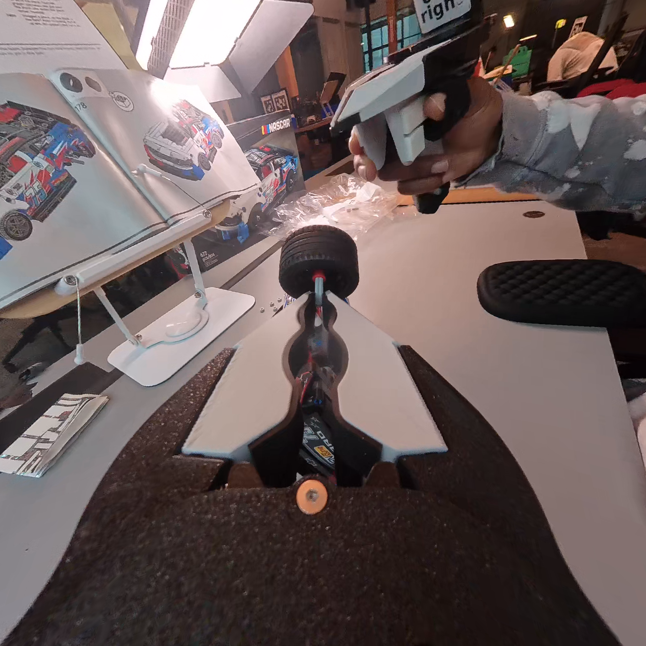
In this photo, of the black rubber wheel at [319, 260] and the folded sticker sheet at [48, 433], the more distant one is the folded sticker sheet.
As the crow flies, the open instruction booklet at [105, 146] to the folded sticker sheet at [48, 433] is 36 cm.
The distance between the lens and the grey bench at [454, 349] is 32 cm.
In the depth comparison of the brick-built race car at [320, 444] and the black padded armrest at [559, 297], the closer one is the brick-built race car.
The distance between the camera and the spot at [189, 446] comes out to 6 cm.
The camera's distance to the white stand at [181, 335] is greater than its distance to the spot at [451, 450] by 39 cm.
Along the camera's viewing axis, the spot at [294, 285] is 14 cm out.
The estimated depth of the open instruction booklet at [105, 146] from the camera is 34 cm.
